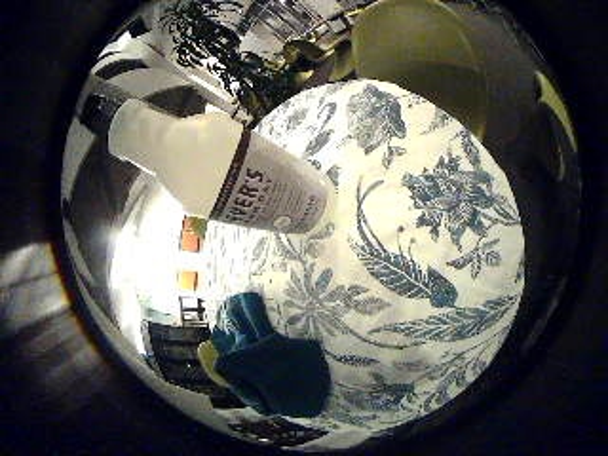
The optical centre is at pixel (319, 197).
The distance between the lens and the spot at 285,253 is 18.4 centimeters.
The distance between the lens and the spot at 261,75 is 103.9 centimeters.
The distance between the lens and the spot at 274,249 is 20.2 centimeters.
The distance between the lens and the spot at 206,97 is 279.1 centimeters.
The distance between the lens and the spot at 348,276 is 12.4 centimeters.
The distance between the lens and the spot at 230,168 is 7.4 centimeters.
